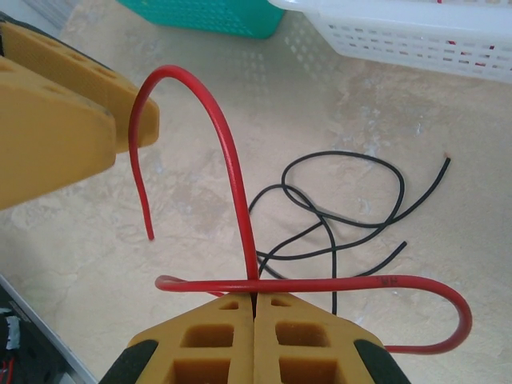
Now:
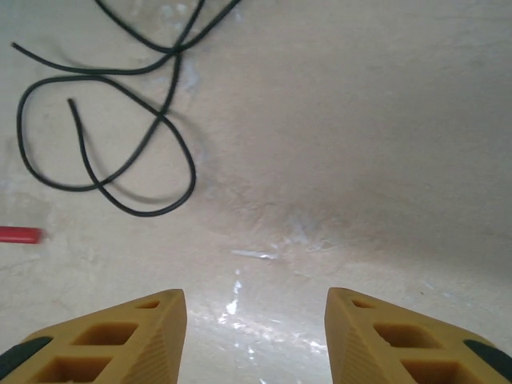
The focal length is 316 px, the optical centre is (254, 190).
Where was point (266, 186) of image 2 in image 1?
[409, 246]
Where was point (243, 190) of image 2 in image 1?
[391, 242]
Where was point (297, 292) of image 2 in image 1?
[413, 325]
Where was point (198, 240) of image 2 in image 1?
[345, 266]
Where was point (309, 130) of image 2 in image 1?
[452, 219]
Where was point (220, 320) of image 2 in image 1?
hidden
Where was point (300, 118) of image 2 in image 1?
[447, 209]
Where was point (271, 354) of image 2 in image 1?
hidden
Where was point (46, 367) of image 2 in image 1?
on the gripper
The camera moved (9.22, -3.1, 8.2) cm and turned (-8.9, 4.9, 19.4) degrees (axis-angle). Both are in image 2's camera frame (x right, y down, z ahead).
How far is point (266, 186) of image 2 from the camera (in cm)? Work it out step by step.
Match in image 1: (409, 246)
Lens distortion: small
Corrected for the turn = (409, 246) rotated by (8.9, -4.9, -19.4) degrees = (378, 148)
Parallax in x = 378 − 266 = 112 px
Pixels from centre = 378 − 254 = 124 px
Depth = (focal length × move right − pixels from centre × move ahead) ÷ parallax = (316 × 9.22 − 124 × 8.2) ÷ 112 = (2913.52 − 1016.8) ÷ 112 = 1896.72 ÷ 112 = 16.9 cm
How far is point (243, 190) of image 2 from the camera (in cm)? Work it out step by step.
Match in image 1: (391, 242)
Lens distortion: small
Corrected for the turn = (391, 242) rotated by (8.9, -4.9, -19.4) degrees = (361, 150)
Parallax in x = 361 − 243 = 118 px
Pixels from centre = 361 − 254 = 107 px
Depth = (focal length × move right − pixels from centre × move ahead) ÷ parallax = (316 × 9.22 − 107 × 8.2) ÷ 118 = (2913.52 − 877.4) ÷ 118 = 2036.12 ÷ 118 = 17.3 cm
